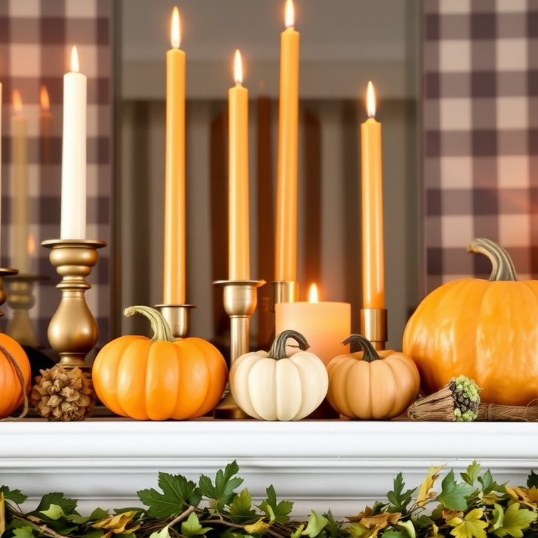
Camera-to-tall brass candlestick at pixel <73, 301> range in centimetres? Just the number. 91.5
Depth comparison between the spot at <125, 61> and the large orange pumpkin at pixel <501, 334>: which is farther? spot at <125, 61>
What distance is the brass candlestick holder at pixel <238, 333> from the camera at in centimetres? Just the number. 90.4
